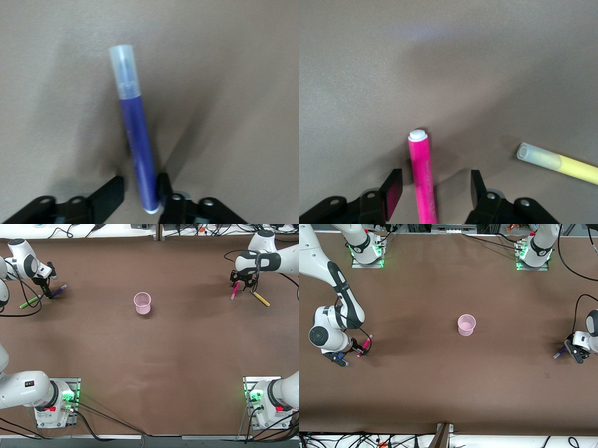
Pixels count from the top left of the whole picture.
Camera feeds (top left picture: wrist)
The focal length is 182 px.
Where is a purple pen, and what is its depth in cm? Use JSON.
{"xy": [135, 135], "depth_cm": 13.3}
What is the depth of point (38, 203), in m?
0.11
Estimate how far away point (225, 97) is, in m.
0.15
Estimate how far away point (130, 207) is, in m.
0.16
